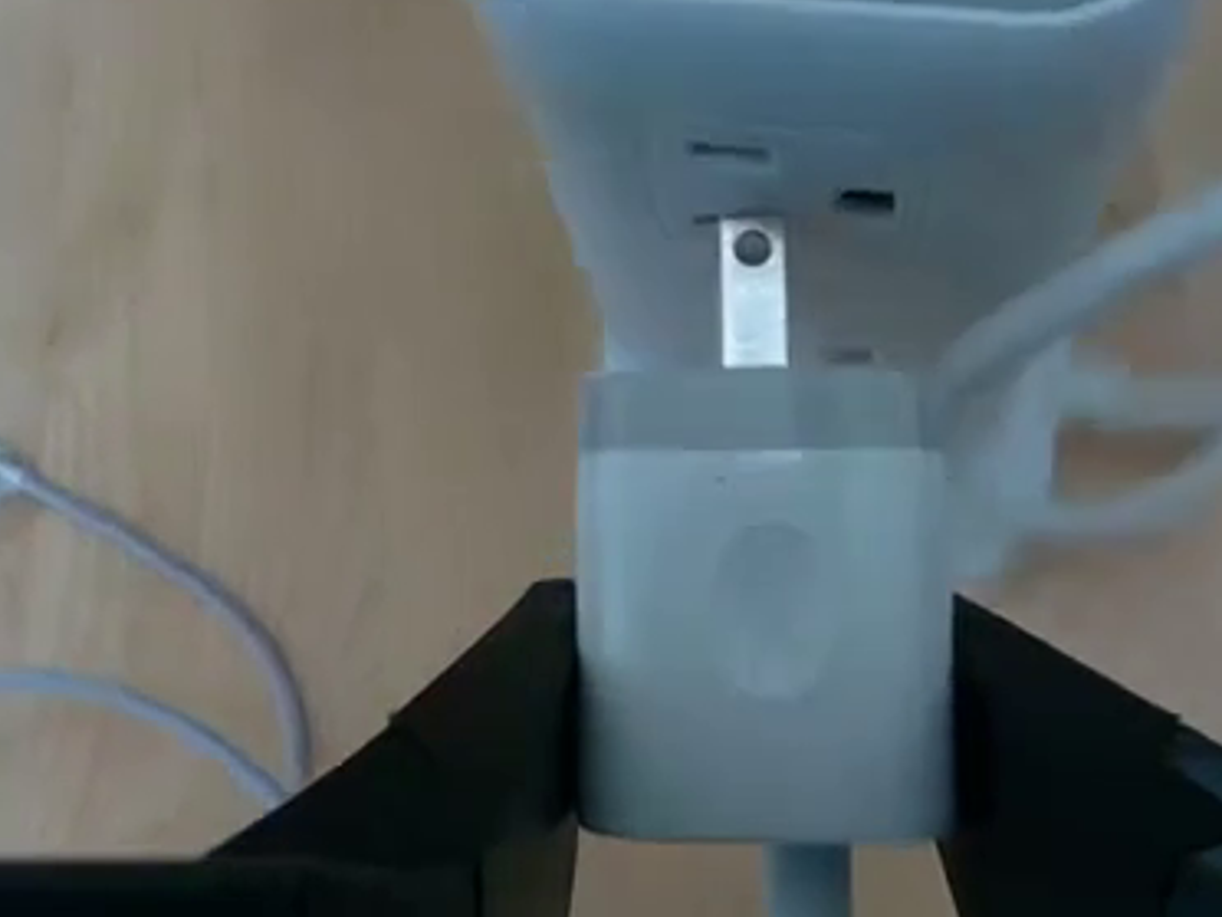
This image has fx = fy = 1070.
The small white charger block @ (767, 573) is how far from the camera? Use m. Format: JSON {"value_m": 0.085}
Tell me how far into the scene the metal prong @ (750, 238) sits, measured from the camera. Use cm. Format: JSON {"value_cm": 9.7}
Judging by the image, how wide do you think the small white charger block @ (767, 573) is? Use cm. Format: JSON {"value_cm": 3.0}
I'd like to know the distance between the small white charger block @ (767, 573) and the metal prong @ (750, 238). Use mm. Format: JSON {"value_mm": 32}
